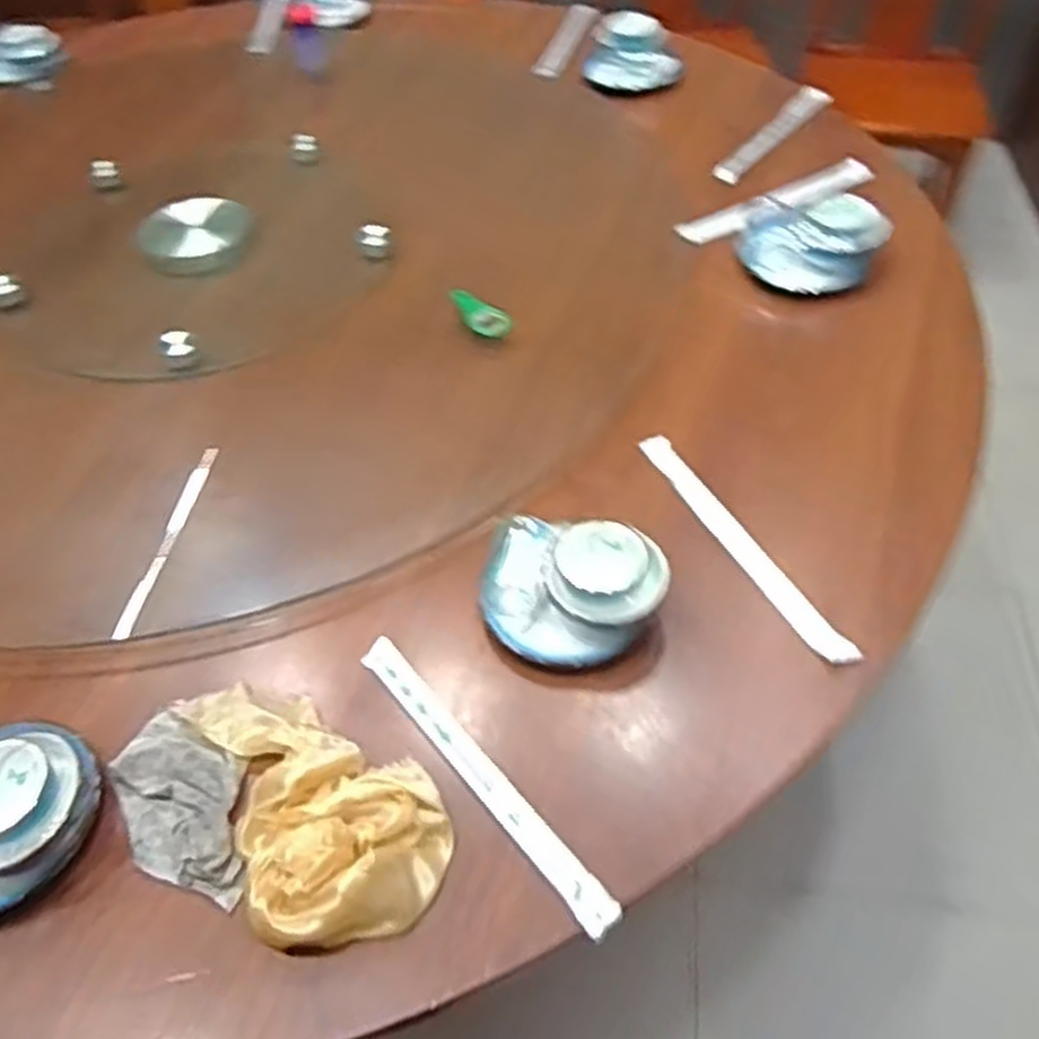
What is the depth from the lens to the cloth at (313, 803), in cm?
69.7
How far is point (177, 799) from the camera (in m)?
0.691
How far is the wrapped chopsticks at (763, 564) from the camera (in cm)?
84.3
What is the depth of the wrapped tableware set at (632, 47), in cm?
149.4
